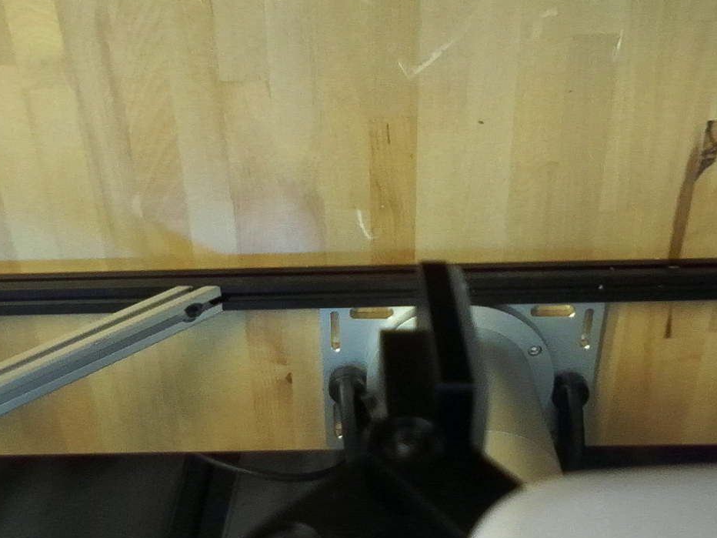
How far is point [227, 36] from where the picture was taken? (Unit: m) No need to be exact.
~0.45 metres
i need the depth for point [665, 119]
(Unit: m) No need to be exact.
~0.47 metres
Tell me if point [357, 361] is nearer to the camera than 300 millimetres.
No
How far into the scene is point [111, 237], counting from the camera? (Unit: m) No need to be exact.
~0.52 metres
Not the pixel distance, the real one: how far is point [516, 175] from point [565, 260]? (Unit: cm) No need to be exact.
~7 centimetres
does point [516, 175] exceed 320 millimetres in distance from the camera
Yes
